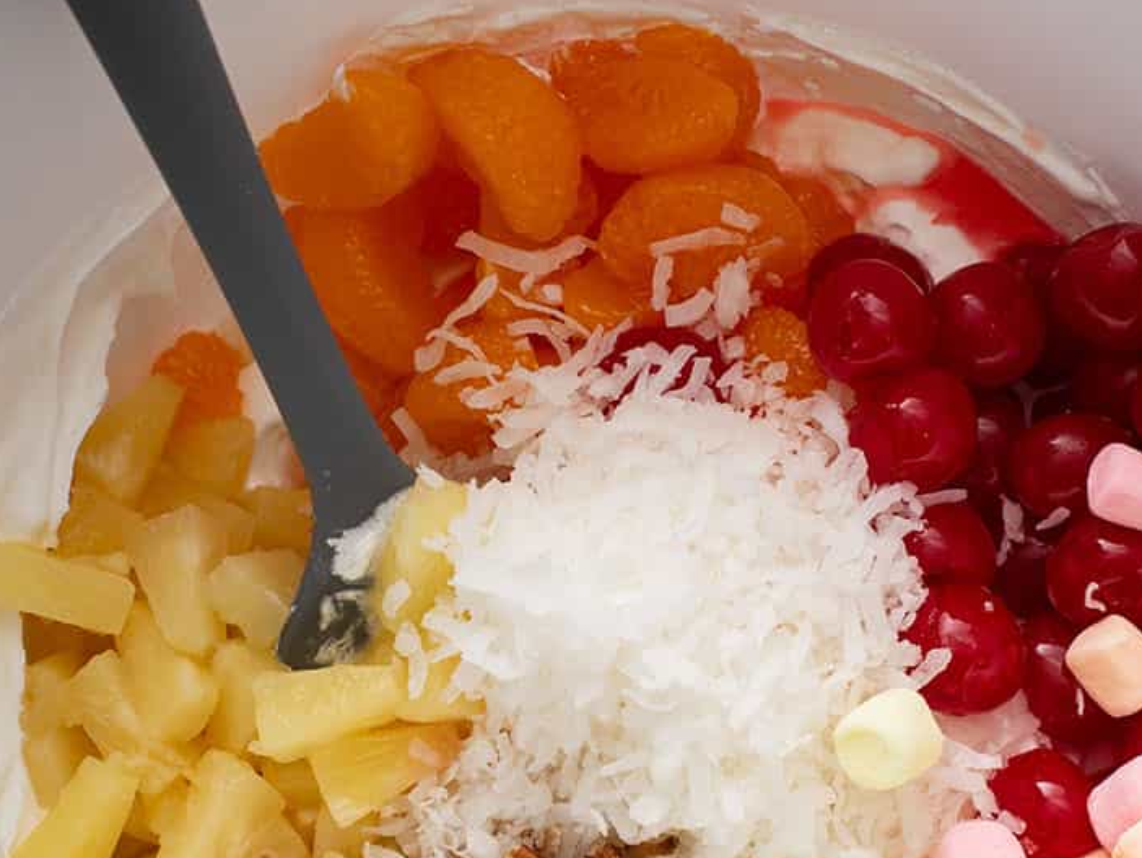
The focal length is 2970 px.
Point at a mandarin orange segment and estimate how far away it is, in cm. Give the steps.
Position in the image: (710, 214)
Opposite edges: (601, 232), (807, 223)
Apparent size = sqrt((807 - 601)^2 + (232 - 223)^2) = 206 px
Physical size ≈ 3.3 cm
Distance from the camera = focal length * physical size / apparent size = 2970 * 3.3 / 206 = 47.6 cm
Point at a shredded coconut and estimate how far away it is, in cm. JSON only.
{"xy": [688, 642], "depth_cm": 46.4}
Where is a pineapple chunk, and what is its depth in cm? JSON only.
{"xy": [230, 844], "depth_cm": 46.8}
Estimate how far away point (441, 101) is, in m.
0.461
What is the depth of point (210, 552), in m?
0.476
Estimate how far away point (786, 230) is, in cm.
47.4
